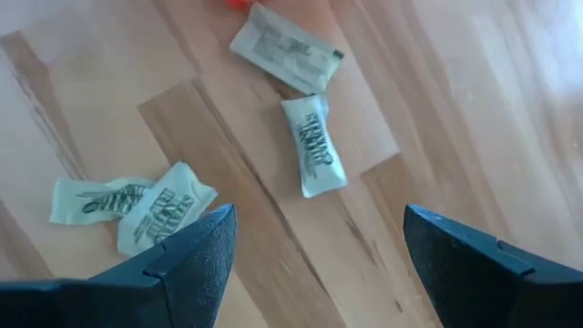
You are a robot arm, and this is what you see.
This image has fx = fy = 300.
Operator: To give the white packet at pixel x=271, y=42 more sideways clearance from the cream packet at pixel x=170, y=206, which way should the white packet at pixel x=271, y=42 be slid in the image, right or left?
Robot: right
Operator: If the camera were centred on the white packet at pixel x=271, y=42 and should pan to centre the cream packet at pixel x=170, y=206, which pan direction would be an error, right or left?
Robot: right
